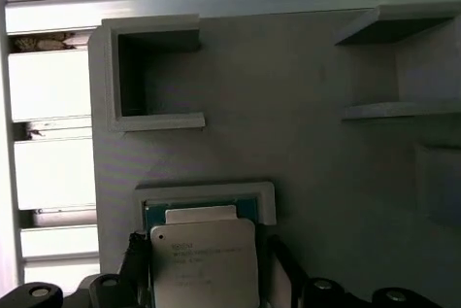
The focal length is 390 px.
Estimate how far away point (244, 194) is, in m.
0.154
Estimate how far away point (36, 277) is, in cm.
17.2
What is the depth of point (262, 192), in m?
0.153
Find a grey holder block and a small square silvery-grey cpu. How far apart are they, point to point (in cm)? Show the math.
Grey holder block: at (412, 52), depth ≈ 15.3 cm
Small square silvery-grey cpu: at (205, 262), depth ≈ 15.8 cm
Difference across the image ≈ 11.9 cm
Depth difference = 15.8 − 15.3 = 0.5 cm
Straight-line distance = √(difference across the image² + depth difference²) = √(11.9² + 0.5²) = 11.9 cm
